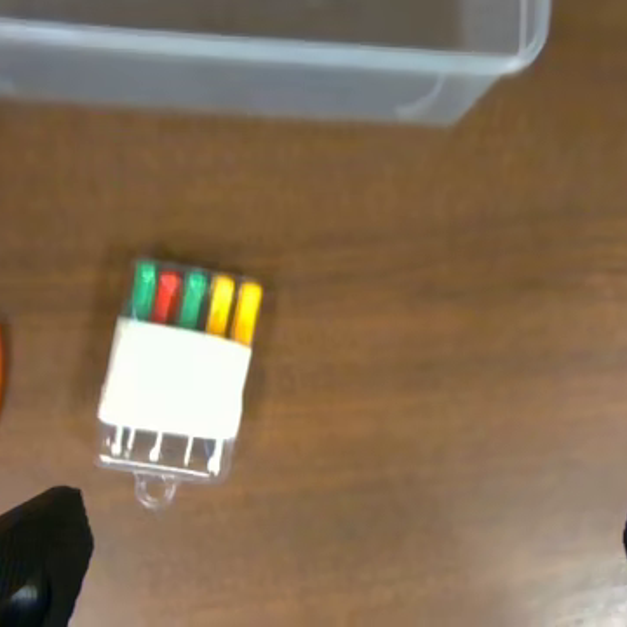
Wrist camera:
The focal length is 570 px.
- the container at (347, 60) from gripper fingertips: 8 inches
